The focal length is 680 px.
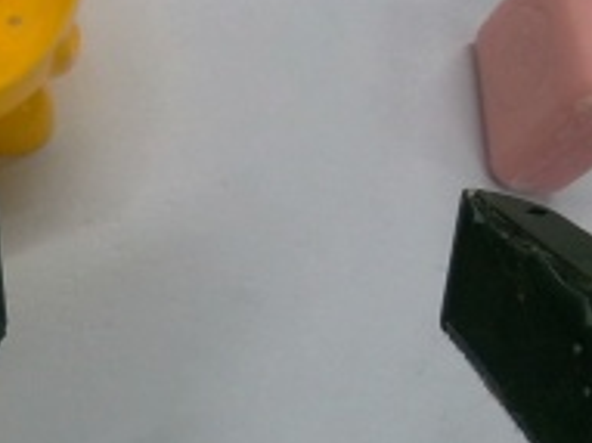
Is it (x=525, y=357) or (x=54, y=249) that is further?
(x=54, y=249)

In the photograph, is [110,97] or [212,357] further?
[110,97]

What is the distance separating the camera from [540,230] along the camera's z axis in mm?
98

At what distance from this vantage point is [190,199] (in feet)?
0.683

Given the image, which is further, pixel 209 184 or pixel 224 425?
pixel 209 184

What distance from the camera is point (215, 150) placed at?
221 millimetres

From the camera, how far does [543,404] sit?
0.090 meters

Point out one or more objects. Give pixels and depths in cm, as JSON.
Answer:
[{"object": "bar", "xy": [568, 63], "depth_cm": 22.8}]

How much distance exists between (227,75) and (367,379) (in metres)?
0.114

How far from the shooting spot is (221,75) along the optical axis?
0.780ft

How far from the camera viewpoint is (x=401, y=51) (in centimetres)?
27.6

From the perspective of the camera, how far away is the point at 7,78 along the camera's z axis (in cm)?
15.3

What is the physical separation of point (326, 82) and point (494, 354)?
0.555 ft

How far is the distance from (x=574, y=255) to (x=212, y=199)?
13.5cm

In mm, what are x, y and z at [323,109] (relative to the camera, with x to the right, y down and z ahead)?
(9, -40, 247)

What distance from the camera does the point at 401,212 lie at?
0.775 feet

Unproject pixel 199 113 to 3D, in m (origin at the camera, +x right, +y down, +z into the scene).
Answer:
(-0.033, -0.037, 0.226)

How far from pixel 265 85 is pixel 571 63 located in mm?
97
